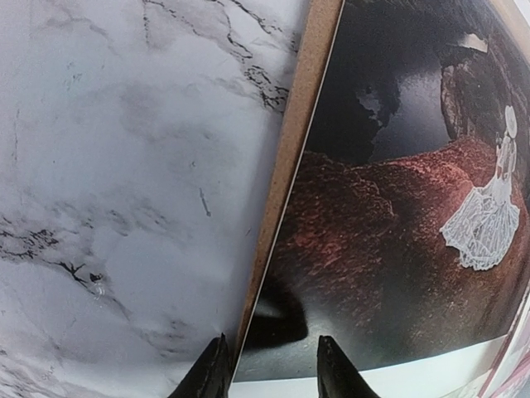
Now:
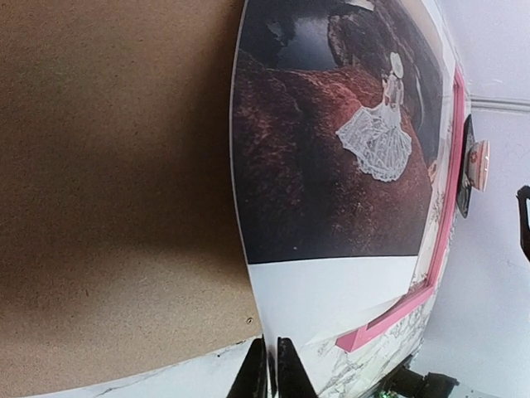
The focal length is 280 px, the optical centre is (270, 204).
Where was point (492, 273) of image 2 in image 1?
out of view
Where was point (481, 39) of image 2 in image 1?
out of view
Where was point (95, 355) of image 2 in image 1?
out of view
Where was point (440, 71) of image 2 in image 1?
out of view
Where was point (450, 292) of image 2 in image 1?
out of view
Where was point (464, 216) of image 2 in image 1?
out of view
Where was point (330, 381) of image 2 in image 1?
out of view
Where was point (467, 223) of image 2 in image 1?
out of view
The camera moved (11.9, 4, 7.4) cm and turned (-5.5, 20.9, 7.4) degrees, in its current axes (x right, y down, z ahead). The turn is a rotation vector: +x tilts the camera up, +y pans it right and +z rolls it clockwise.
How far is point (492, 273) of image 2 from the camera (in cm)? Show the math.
Match in image 1: out of view, so can't triangulate
Estimated depth ≈ 57.3 cm
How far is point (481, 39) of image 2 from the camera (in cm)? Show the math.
Match in image 1: out of view, so can't triangulate
Estimated depth ≈ 41.8 cm
